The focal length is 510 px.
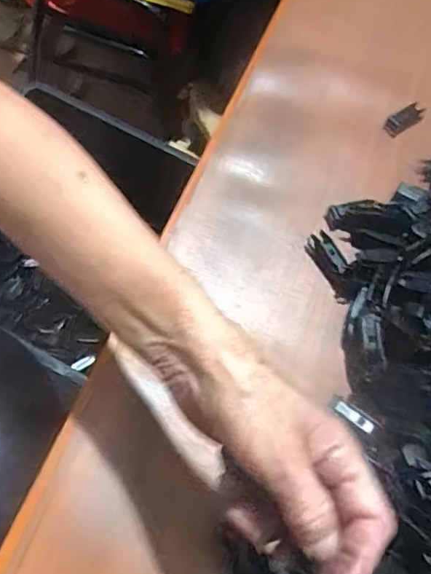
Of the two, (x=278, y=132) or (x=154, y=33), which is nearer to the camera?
(x=278, y=132)

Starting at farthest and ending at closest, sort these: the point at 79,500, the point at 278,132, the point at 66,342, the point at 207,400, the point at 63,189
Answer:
the point at 66,342 → the point at 278,132 → the point at 79,500 → the point at 63,189 → the point at 207,400

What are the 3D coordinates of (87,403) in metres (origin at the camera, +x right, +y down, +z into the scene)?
(-0.098, 0.088, 0.386)

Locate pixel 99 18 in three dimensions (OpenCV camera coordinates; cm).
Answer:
(-22.1, -51.1, 92.3)

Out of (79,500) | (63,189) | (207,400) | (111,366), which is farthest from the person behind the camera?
(111,366)

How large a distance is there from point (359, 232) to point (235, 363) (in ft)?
0.889

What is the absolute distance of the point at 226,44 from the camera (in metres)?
0.995

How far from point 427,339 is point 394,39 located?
0.554 metres

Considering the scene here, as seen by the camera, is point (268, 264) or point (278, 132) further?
point (278, 132)

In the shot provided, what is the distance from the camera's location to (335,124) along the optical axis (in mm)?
542

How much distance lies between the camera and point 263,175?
1.607ft

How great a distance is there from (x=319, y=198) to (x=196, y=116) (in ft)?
2.149

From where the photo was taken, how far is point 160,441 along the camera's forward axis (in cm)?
37.9

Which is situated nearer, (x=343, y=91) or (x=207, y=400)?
(x=207, y=400)

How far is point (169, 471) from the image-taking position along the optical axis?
37.0 centimetres

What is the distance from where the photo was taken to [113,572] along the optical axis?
0.332 m

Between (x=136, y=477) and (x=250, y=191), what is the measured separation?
0.267 m

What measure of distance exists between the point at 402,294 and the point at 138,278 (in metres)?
0.242

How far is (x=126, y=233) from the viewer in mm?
285

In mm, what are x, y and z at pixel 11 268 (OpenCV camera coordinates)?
(-403, -37, 973)

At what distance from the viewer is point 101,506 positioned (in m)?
0.344

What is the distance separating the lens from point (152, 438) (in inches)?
14.96

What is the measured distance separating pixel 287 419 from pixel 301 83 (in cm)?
43.8
